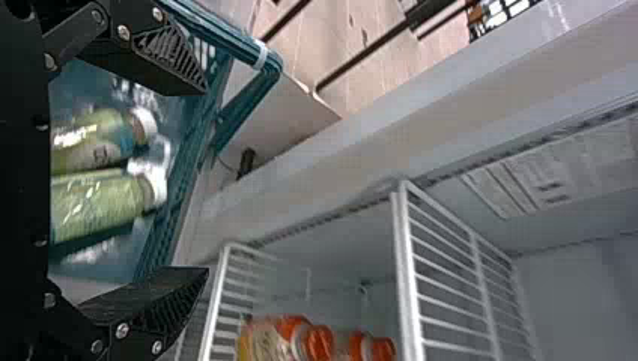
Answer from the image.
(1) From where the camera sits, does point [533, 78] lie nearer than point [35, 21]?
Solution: No.
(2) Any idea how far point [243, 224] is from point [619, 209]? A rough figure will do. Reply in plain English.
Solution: Just about 45cm.
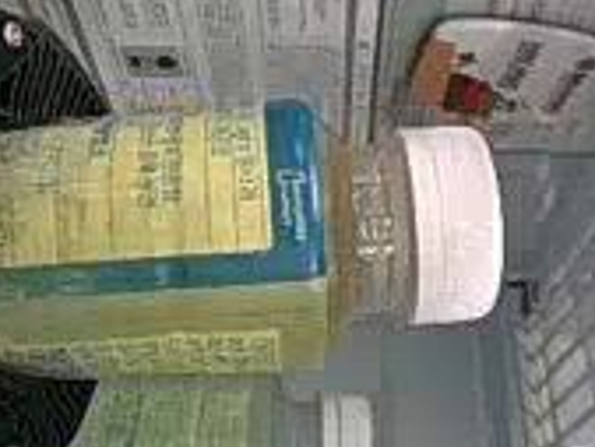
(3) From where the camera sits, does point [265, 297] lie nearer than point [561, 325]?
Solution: Yes.
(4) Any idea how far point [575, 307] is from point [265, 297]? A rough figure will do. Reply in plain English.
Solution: Just about 25cm.
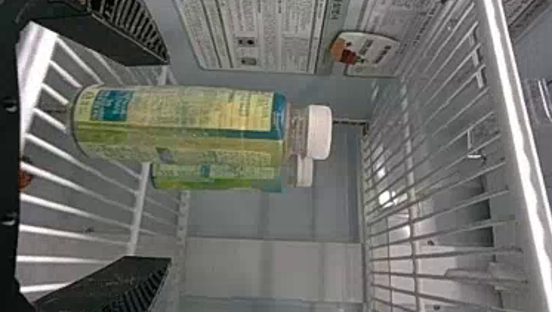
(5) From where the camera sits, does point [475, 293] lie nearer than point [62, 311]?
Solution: No.
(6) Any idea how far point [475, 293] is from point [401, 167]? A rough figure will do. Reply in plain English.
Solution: Just about 25cm.
